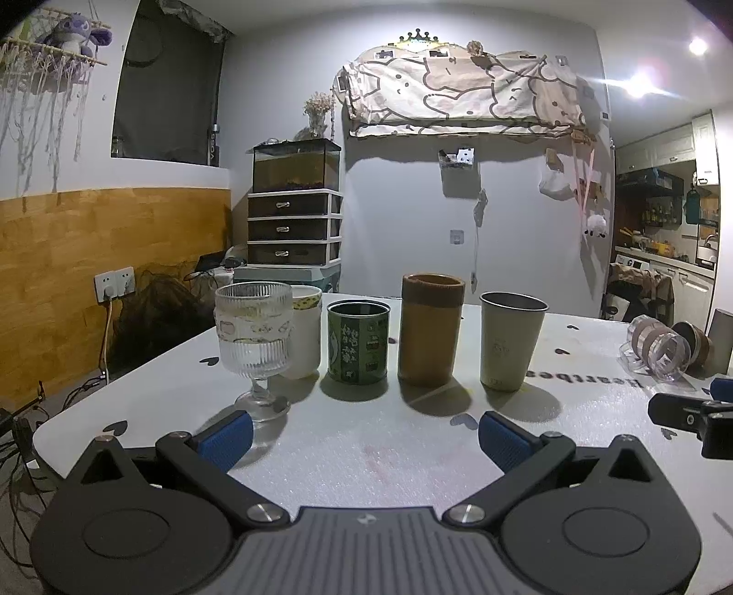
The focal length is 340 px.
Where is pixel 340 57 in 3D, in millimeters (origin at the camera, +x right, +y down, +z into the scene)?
(-109, -1191, 1112)

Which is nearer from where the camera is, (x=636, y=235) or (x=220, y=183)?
(x=220, y=183)

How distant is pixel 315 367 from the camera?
15.83 inches

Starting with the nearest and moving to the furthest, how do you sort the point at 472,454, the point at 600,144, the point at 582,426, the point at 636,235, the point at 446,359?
the point at 472,454 → the point at 582,426 → the point at 446,359 → the point at 600,144 → the point at 636,235

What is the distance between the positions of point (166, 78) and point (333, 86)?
0.715m

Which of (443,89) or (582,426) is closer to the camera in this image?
(582,426)

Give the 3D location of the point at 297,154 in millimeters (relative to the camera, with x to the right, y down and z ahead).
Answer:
(-256, -674, 1134)

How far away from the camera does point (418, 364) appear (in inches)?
15.11

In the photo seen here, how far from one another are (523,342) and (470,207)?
1023 mm

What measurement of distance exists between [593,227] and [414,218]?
725mm

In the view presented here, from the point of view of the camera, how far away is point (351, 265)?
139.7 centimetres

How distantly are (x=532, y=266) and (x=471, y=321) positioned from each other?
2.572ft

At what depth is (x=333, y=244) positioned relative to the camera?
1.248 metres

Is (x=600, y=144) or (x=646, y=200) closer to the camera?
(x=600, y=144)

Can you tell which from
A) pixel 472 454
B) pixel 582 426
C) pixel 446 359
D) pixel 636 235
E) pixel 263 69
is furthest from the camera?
pixel 636 235

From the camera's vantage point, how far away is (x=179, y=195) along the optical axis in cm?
109.5

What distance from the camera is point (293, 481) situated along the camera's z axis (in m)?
0.237

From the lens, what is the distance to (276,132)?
1.277 meters

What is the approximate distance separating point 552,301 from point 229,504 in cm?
142.2

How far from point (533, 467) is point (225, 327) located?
0.862 feet

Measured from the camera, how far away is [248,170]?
135.8cm

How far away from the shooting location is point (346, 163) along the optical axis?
1.265m

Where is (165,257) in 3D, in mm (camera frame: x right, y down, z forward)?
(-729, -279, 1071)
